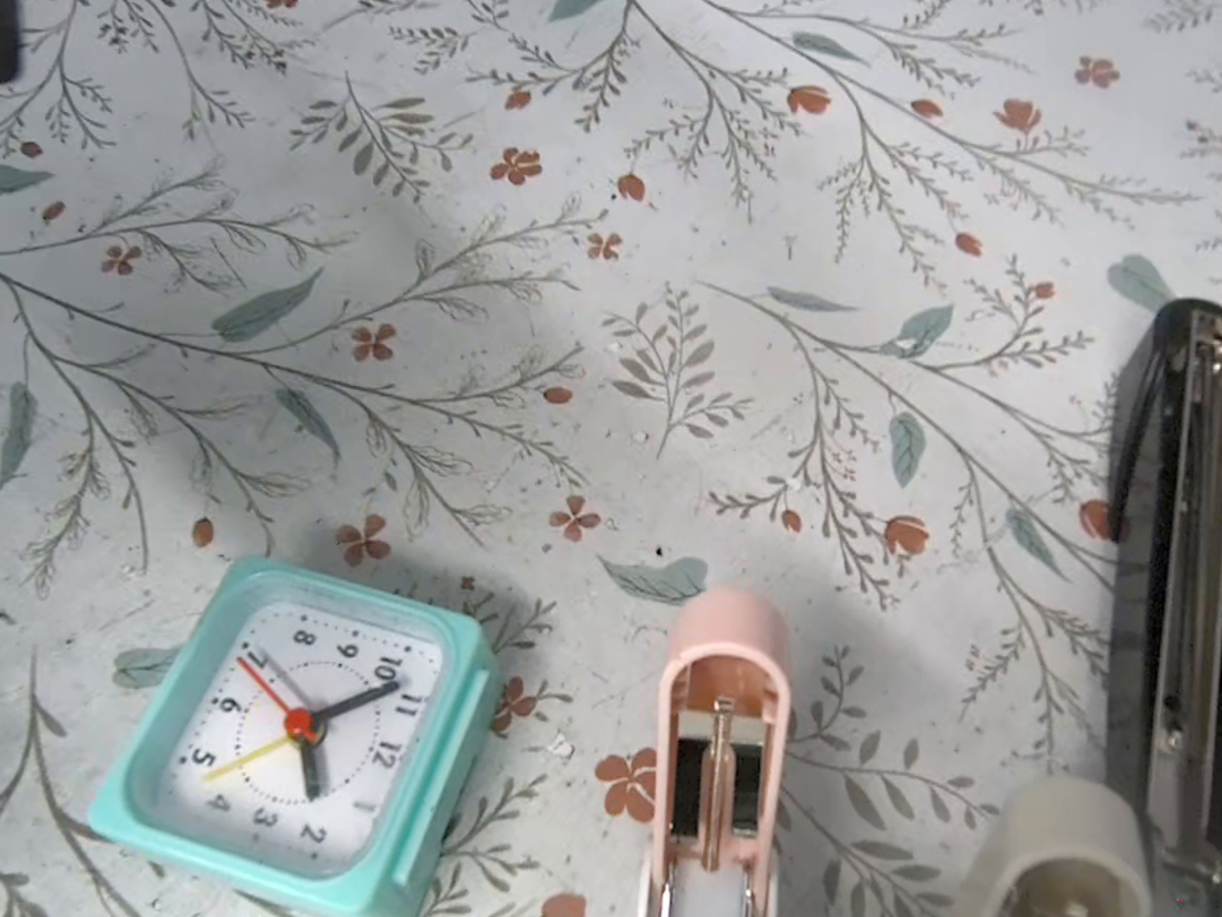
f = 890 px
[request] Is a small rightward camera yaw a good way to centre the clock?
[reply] no
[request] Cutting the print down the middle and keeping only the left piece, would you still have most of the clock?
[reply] yes
